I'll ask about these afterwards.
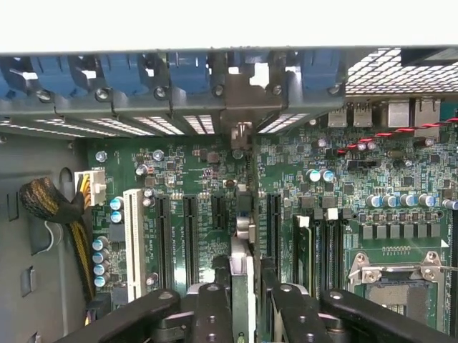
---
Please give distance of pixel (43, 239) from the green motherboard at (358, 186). around 0.215 meters
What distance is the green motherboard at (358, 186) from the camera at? around 0.212 meters
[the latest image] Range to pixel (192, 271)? around 0.211 meters
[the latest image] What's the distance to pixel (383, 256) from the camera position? around 0.215 meters
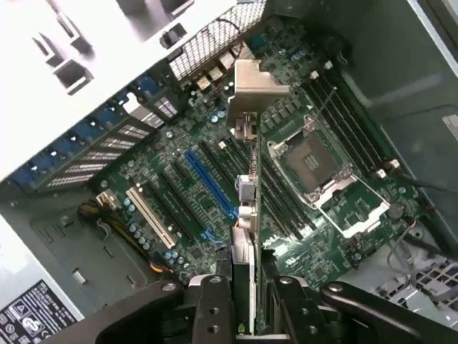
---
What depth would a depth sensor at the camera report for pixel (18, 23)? around 0.343 meters
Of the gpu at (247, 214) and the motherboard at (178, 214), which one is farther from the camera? the motherboard
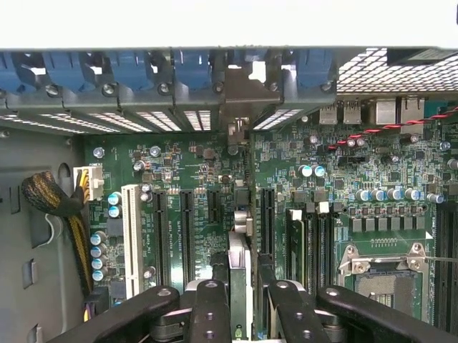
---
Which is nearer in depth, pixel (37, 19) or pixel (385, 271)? pixel (37, 19)
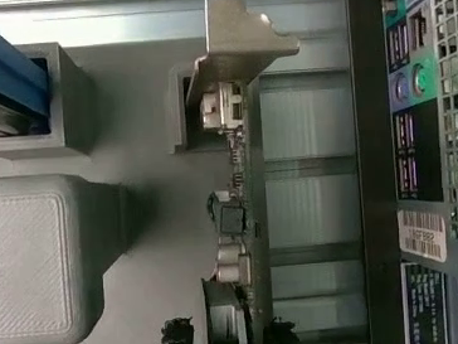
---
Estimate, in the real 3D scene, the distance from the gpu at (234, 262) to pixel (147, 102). around 0.100 meters
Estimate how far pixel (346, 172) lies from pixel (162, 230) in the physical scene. around 0.088 meters
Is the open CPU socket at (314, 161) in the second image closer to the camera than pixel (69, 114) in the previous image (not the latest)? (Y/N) N
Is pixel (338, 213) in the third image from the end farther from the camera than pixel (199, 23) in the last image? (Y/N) Y
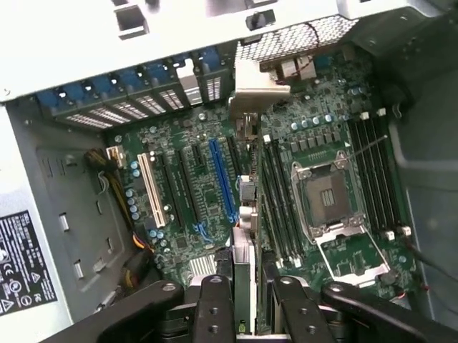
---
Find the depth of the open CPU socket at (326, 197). around 0.337 meters
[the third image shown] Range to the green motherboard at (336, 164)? around 0.220 meters
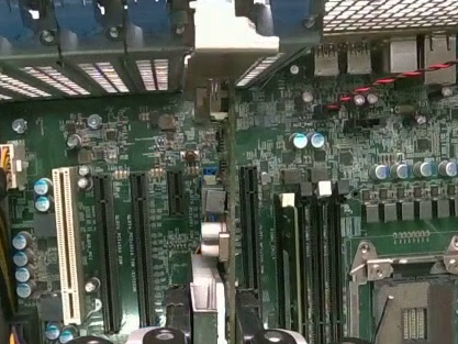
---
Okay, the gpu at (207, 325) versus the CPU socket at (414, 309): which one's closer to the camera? the gpu
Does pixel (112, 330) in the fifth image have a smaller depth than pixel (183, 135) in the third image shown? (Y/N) Y
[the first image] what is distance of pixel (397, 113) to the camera around 0.182 meters
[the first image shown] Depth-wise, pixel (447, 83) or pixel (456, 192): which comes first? pixel (447, 83)
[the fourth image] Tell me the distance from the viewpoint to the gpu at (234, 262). around 0.149 meters
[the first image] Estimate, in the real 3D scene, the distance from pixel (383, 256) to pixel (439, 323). around 0.070 meters
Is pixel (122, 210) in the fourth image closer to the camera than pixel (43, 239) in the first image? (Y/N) N
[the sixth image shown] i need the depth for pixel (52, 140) around 0.233 meters
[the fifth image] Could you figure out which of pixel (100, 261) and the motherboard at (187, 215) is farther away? the motherboard at (187, 215)
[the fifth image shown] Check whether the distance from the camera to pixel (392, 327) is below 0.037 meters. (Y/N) N
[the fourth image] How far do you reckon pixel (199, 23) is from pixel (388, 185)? around 0.110 meters
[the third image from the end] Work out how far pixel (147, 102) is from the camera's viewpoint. around 0.221 meters
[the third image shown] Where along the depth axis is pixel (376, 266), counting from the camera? around 0.224 meters
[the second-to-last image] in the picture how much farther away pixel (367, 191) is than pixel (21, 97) around 0.139 meters
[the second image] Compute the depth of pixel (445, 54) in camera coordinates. around 0.199 meters
